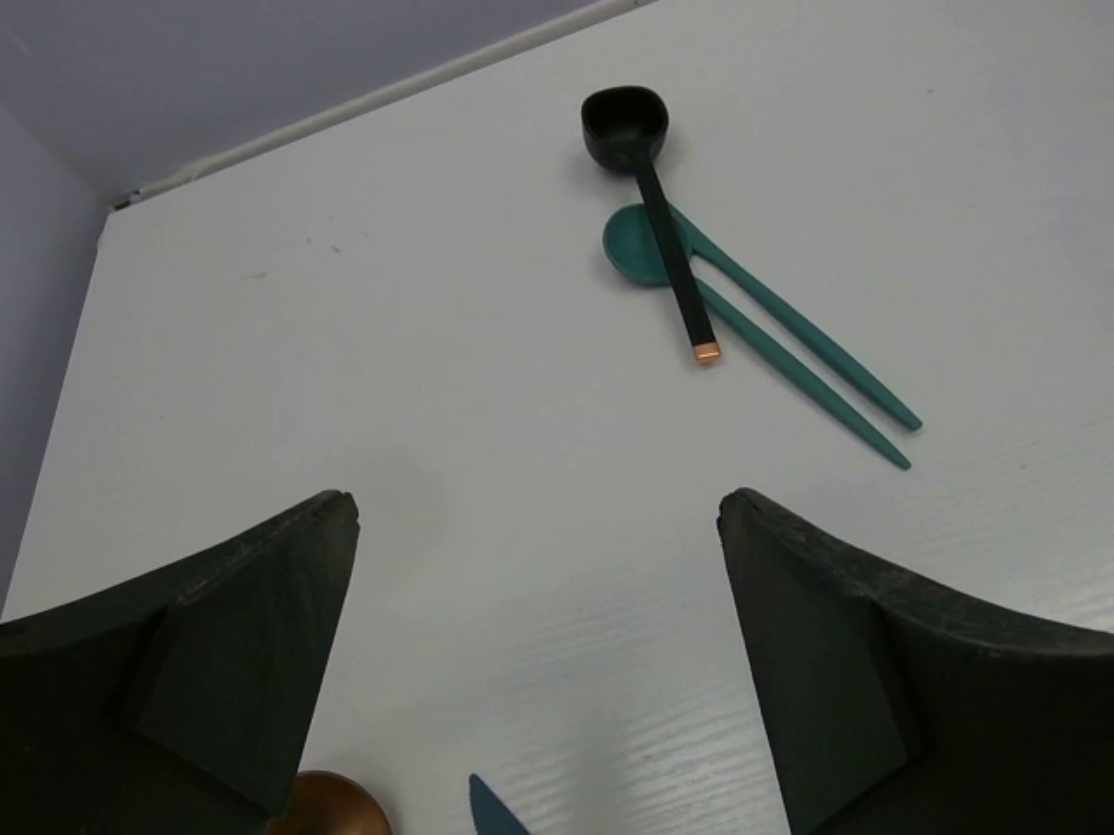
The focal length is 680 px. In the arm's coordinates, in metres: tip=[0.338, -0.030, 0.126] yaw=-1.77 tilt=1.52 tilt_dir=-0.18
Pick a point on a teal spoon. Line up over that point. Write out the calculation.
Teal spoon: at (629, 235)
Where the gripper would land: (633, 654)
Gap right in the picture: about 0.014 m
Gap up in the picture: about 0.193 m
Picture right, in the arm's axes = (cos(yaw), sin(yaw)) = (cos(-1.77), sin(-1.77)) = (-0.198, -0.980)
Picture up, in the arm's axes = (-sin(yaw), cos(yaw)) = (0.980, -0.198)
Move = gap right * picture right + gap up * picture up = 0.014 * (-0.198, -0.980) + 0.193 * (0.980, -0.198) = (0.186, -0.052) m
Goal = tip + move = (0.338, -0.030) + (0.186, -0.052) = (0.524, -0.082) m
Length of the move = sqrt(0.186^2 + (-0.052)^2) = 0.193 m
Lined up to begin with (within 0.02 m)? 0.193 >= 0.02, so no
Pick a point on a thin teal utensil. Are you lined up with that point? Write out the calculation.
Thin teal utensil: at (702, 244)
Where the gripper would land: (633, 654)
Gap right in the picture: about 0.048 m
Gap up in the picture: about 0.188 m
Picture right, in the arm's axes = (cos(yaw), sin(yaw)) = (cos(-1.77), sin(-1.77)) = (-0.198, -0.980)
Picture up, in the arm's axes = (-sin(yaw), cos(yaw)) = (0.980, -0.198)
Move = gap right * picture right + gap up * picture up = 0.048 * (-0.198, -0.980) + 0.188 * (0.980, -0.198) = (0.175, -0.084) m
Goal = tip + move = (0.338, -0.030) + (0.175, -0.084) = (0.513, -0.114) m
Length of the move = sqrt(0.175^2 + (-0.084)^2) = 0.194 m
Lined up (within 0.02 m)? 0.194 >= 0.02, so no
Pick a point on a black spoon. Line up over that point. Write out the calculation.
Black spoon: at (624, 120)
Where the gripper would land: (633, 654)
Gap right in the picture: about 0.019 m
Gap up in the picture: about 0.275 m
Picture right, in the arm's axes = (cos(yaw), sin(yaw)) = (cos(-1.77), sin(-1.77)) = (-0.198, -0.980)
Picture up, in the arm's axes = (-sin(yaw), cos(yaw)) = (0.980, -0.198)
Move = gap right * picture right + gap up * picture up = 0.019 * (-0.198, -0.980) + 0.275 * (0.980, -0.198) = (0.266, -0.073) m
Goal = tip + move = (0.338, -0.030) + (0.266, -0.073) = (0.604, -0.103) m
Length of the move = sqrt(0.266^2 + (-0.073)^2) = 0.276 m
Lined up to begin with (within 0.02 m)? 0.276 >= 0.02, so no
